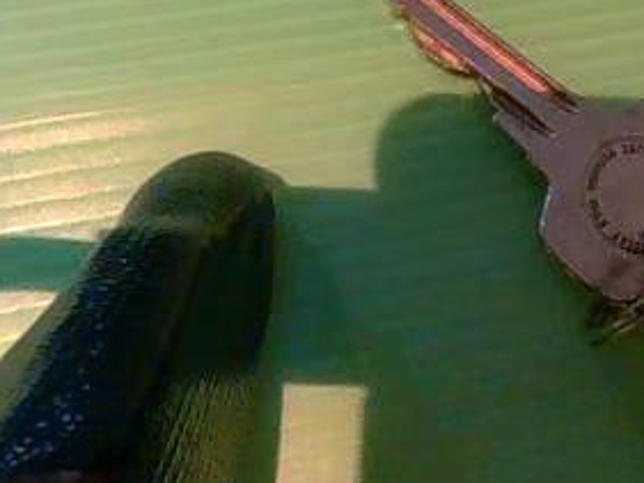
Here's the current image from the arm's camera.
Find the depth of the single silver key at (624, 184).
About 10.1cm.
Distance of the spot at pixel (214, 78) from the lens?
About 11.8cm.
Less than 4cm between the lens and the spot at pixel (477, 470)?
Nope.
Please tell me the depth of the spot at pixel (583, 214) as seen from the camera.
About 10.1cm.
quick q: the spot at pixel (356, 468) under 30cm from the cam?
Yep.
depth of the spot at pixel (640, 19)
About 11.8cm.
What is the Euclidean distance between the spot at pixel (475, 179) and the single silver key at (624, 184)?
About 1.9cm.
